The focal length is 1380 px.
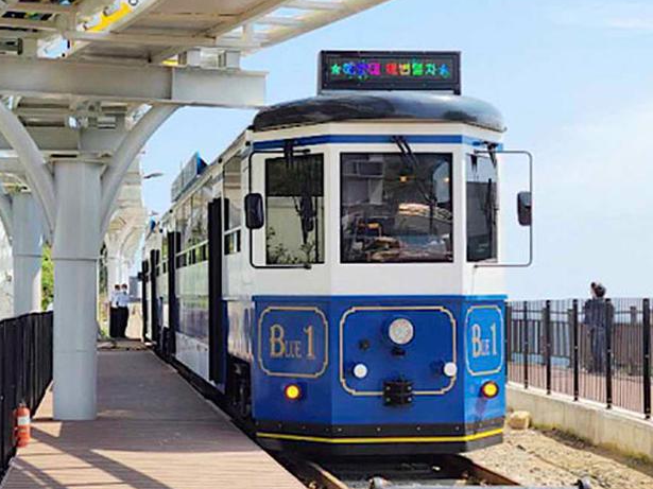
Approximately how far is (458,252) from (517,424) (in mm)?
5838

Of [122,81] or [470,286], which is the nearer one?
[470,286]

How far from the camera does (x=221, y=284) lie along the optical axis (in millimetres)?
14855

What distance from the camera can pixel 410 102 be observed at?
11.8 metres

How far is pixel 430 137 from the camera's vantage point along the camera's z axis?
38.8 feet

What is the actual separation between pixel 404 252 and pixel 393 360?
0.91 meters

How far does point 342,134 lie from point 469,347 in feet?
6.94

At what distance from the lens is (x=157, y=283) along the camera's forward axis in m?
28.4

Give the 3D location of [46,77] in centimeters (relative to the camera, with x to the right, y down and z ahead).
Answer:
(-284, -169, 1386)

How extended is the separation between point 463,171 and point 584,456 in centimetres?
391

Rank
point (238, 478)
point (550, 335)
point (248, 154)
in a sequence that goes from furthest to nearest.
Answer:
1. point (550, 335)
2. point (248, 154)
3. point (238, 478)

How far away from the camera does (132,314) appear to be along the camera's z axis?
2421 inches

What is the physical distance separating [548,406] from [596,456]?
2755 mm

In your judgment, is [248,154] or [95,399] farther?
[95,399]

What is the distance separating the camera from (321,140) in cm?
1181

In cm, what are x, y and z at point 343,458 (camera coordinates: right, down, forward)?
(16, 200, 1290)

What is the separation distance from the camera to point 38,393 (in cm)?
1664

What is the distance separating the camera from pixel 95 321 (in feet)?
48.5

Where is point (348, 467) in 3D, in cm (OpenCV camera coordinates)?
(20, 203, 1259)

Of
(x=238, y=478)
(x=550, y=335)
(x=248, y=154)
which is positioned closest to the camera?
(x=238, y=478)

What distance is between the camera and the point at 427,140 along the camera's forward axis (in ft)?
38.8

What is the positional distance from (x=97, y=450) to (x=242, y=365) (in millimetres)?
1925
